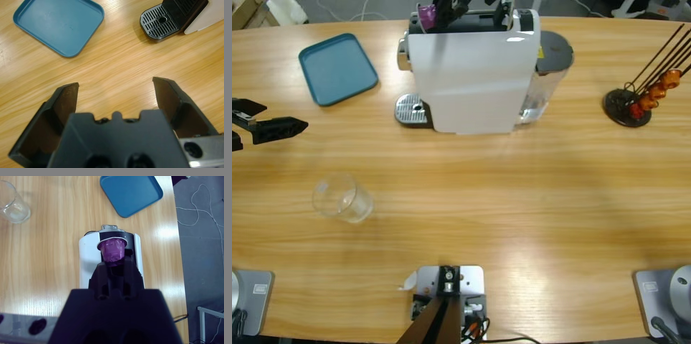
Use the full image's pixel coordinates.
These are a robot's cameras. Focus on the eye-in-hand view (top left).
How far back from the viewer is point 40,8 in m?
0.290

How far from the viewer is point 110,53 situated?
26.9cm

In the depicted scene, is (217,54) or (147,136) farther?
(217,54)

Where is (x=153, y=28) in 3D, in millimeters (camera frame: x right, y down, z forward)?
(95, -149, 250)

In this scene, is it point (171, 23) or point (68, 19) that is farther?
point (68, 19)

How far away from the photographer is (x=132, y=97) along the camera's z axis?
25.6 cm

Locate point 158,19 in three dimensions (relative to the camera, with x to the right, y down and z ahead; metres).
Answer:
(0.106, -0.173, 0.250)

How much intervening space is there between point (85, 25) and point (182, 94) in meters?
0.296

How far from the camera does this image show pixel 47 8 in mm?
289

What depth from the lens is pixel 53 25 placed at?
28.2 cm

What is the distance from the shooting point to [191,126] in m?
0.071

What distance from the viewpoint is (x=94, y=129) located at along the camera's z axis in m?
0.051

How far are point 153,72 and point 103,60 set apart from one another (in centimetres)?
12.9

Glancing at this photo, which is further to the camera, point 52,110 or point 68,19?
point 68,19

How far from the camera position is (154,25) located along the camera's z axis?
0.250 metres

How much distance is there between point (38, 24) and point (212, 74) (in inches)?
18.82

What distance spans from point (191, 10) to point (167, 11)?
0.068 metres
